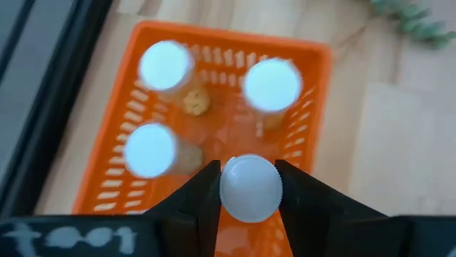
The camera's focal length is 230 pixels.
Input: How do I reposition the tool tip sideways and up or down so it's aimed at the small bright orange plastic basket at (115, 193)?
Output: 7.7 centimeters to the left and 2.4 centimeters down, roughly.
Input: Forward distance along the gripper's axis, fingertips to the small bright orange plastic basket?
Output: Close to 1.6 centimeters.
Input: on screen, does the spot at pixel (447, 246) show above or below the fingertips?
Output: In the shot, the spot at pixel (447, 246) is below the fingertips.
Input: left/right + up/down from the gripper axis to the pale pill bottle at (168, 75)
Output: Move 4.0 centimeters to the left and 4.2 centimeters up.
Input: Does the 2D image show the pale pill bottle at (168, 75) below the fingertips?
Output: No.
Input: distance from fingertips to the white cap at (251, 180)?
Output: That's about 2.2 centimeters.
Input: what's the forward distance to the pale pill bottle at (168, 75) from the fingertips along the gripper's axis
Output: 1.8 centimeters forward.
